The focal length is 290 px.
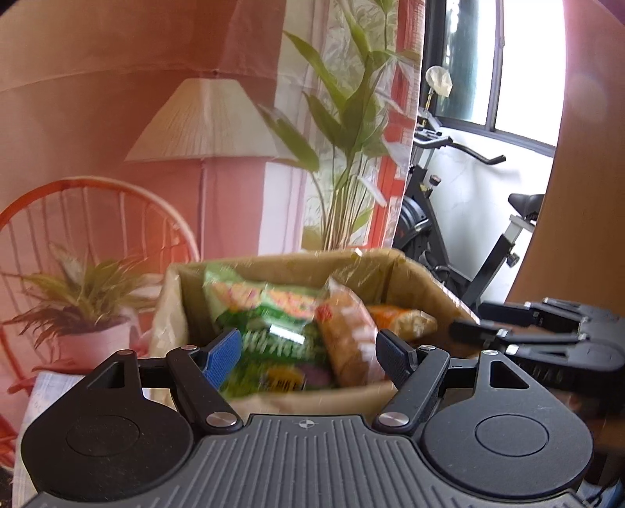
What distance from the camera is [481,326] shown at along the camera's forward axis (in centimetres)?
17.3

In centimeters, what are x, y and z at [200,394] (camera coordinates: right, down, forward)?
(-2.9, 3.5, 7.0)

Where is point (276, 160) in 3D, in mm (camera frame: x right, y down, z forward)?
(-49, -172, 458)

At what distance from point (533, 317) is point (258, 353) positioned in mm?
238

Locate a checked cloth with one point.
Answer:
(43, 390)

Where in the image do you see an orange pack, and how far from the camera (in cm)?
(402, 316), 28.9 cm

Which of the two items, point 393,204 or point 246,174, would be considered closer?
point 246,174

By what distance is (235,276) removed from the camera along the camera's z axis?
12.03 inches

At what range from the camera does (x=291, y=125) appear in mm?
443

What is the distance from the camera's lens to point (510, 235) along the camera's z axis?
0.830 metres

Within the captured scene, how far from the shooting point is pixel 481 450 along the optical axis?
4.4 cm

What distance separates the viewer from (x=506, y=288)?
914 millimetres

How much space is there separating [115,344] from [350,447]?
0.507 meters

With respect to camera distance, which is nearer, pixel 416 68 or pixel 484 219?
pixel 416 68

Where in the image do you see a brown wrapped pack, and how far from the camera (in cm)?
(347, 332), 24.6 cm

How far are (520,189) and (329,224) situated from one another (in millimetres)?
974

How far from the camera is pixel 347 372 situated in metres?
0.226

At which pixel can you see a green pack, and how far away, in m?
(274, 328), 0.247 m

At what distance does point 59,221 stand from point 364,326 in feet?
1.332

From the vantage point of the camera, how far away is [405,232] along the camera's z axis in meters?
1.344

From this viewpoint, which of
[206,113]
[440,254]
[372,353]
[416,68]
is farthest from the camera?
[440,254]
